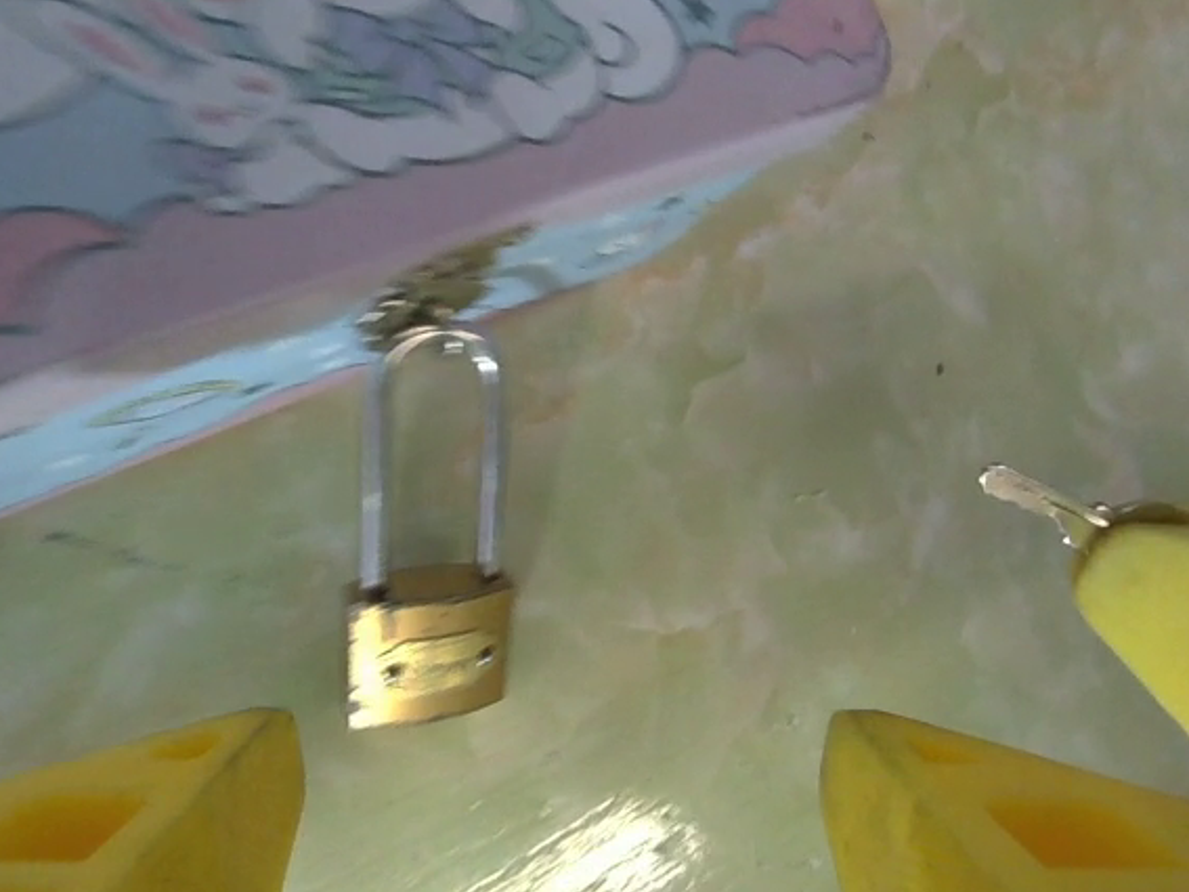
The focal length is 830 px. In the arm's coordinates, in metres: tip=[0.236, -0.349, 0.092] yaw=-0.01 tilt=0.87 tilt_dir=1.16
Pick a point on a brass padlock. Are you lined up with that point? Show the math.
Brass padlock: at (428, 626)
Going straight down, the gripper lands at: (423, 687)
Gap right in the image: about -0.001 m
Gap up in the image: about 0.010 m
Image right, in the arm's axes = (cos(yaw), sin(yaw)) = (cos(-0.01), sin(-0.01)) = (1.000, -0.010)
Image up, in the arm's axes = (-sin(yaw), cos(yaw)) = (0.010, 1.000)
Move = gap right * image right + gap up * image up = -0.001 * (1.000, -0.010) + 0.010 * (0.010, 1.000) = (-0.001, 0.010) m
Goal = tip + move = (0.236, -0.349) + (-0.001, 0.010) = (0.235, -0.339) m
Length of the move = sqrt((-0.001)^2 + 0.010^2) = 0.010 m
Lined up (within 0.02 m)? 0.010 < 0.02, so yes
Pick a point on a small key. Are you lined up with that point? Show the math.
Small key: at (1076, 517)
Going straight down, the gripper lands at: (423, 687)
Gap right in the image: about 0.085 m
Gap up in the image: about 0.027 m
Image right, in the arm's axes = (cos(yaw), sin(yaw)) = (cos(-0.01), sin(-0.01)) = (1.000, -0.010)
Image up, in the arm's axes = (-sin(yaw), cos(yaw)) = (0.010, 1.000)
Move = gap right * image right + gap up * image up = 0.085 * (1.000, -0.010) + 0.027 * (0.010, 1.000) = (0.085, 0.026) m
Goal = tip + move = (0.236, -0.349) + (0.085, 0.026) = (0.321, -0.323) m
Length of the move = sqrt(0.085^2 + 0.026^2) = 0.089 m
Lined up (within 0.02 m)? 0.089 >= 0.02, so no
